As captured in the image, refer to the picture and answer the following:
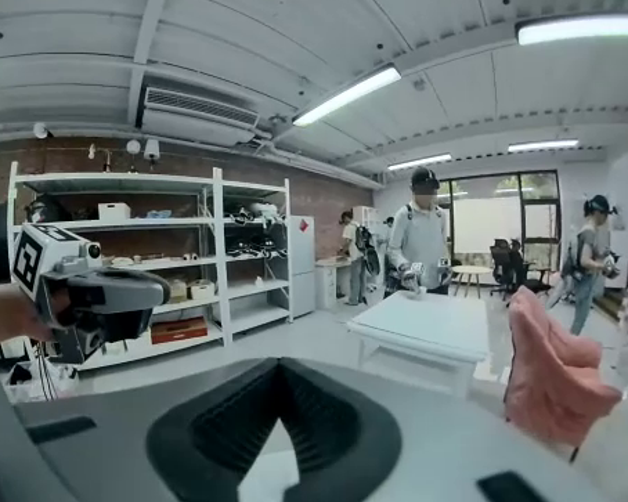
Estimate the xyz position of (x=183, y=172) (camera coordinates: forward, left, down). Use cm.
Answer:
(220.7, 160.4, -101.1)

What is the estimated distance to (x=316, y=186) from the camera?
13.081 ft

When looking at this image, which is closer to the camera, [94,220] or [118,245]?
[94,220]

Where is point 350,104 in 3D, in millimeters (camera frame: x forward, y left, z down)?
(2303, -497, -1801)

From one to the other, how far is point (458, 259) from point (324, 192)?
3.601 meters

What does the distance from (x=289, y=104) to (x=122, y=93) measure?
1.851 m

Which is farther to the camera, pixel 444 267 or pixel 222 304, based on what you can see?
pixel 222 304

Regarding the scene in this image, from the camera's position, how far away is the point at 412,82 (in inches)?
72.43

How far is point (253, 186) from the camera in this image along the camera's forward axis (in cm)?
228.8

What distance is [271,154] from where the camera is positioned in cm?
293.2

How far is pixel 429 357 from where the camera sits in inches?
28.08

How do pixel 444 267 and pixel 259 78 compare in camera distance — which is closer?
pixel 444 267

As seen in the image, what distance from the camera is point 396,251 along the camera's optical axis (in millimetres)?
1488

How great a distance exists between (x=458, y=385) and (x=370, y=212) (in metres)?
4.479

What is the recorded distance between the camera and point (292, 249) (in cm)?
282.7

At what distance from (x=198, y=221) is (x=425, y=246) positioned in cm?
196.0

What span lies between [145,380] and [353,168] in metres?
5.186

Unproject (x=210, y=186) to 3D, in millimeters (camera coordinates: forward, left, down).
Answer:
(1976, 1069, -699)

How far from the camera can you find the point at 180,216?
2.198 metres

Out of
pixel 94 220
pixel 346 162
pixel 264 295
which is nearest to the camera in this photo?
pixel 94 220

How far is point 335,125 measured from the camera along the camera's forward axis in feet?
9.191

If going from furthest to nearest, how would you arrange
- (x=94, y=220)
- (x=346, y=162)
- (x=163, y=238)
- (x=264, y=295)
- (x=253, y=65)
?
(x=346, y=162)
(x=264, y=295)
(x=163, y=238)
(x=253, y=65)
(x=94, y=220)

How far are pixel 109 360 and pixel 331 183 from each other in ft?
14.768
